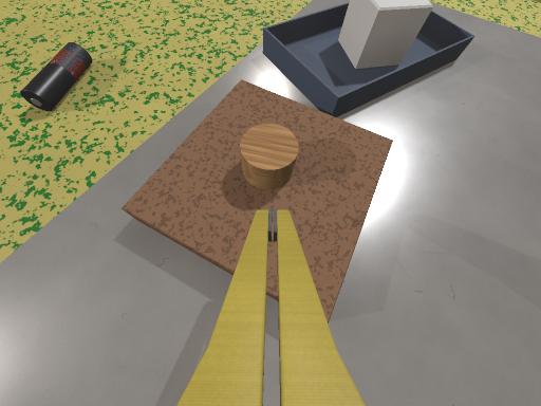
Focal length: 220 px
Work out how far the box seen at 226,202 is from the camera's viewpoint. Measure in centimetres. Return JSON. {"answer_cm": 14.1}
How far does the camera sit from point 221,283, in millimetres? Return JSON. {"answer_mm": 141}
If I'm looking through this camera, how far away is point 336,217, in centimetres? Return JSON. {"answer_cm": 14.0}
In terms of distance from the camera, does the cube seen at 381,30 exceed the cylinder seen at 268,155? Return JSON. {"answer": true}
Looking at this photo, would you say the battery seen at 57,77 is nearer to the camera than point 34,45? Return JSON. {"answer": true}
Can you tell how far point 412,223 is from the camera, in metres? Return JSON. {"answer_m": 0.166}
